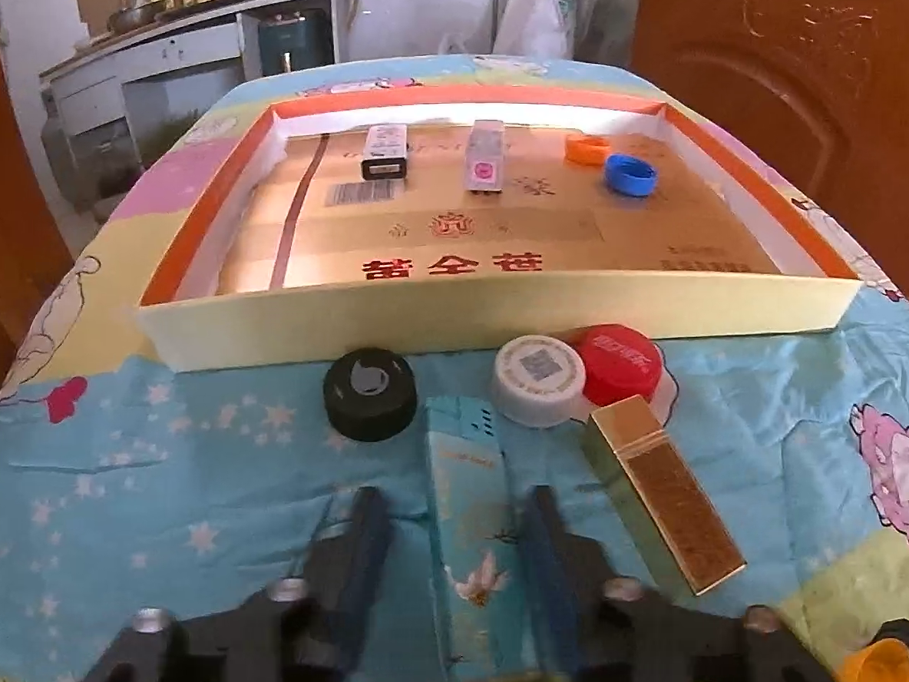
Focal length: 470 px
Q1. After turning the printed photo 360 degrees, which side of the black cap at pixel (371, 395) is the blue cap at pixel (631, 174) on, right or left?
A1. right

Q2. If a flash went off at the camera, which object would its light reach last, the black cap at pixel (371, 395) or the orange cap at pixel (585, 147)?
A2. the orange cap

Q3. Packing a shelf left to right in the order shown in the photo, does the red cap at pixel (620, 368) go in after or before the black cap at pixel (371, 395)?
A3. after

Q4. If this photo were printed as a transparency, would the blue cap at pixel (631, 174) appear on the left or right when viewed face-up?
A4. right

